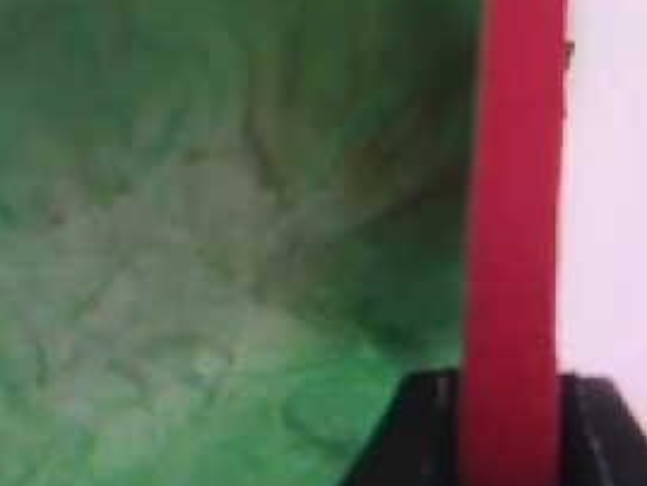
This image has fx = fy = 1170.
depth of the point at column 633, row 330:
23cm
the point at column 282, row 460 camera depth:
18cm
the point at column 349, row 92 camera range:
15cm
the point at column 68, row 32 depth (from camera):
14cm
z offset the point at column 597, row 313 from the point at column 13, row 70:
9cm
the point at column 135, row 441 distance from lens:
17cm
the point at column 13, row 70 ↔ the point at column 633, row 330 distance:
14cm
